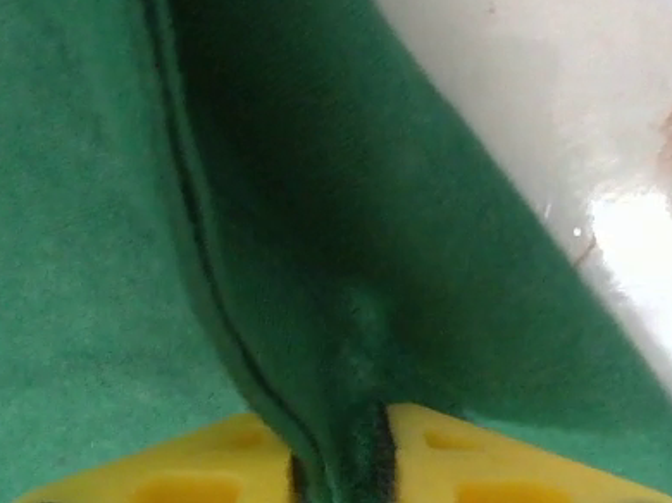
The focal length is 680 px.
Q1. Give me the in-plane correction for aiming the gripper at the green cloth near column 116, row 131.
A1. Left 2.8 cm, then up 4.2 cm

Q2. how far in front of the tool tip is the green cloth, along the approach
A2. 0.8 cm

